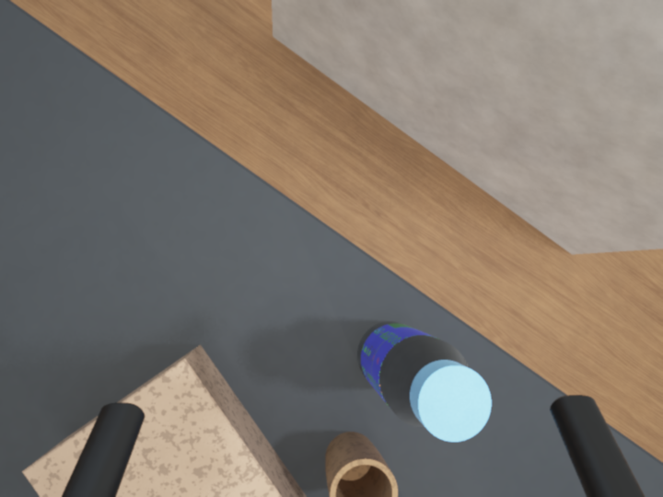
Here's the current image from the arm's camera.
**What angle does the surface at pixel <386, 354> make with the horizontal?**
Roughly 90 deg.

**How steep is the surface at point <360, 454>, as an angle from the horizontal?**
Roughly 90 deg.

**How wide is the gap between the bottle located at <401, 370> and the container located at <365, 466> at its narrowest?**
Roughly 3 centimeters.

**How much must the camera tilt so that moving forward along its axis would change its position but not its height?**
Roughly 84 deg.

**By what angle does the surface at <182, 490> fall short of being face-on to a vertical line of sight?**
Roughly 0 deg.

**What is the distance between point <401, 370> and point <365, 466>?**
Roughly 12 centimeters.

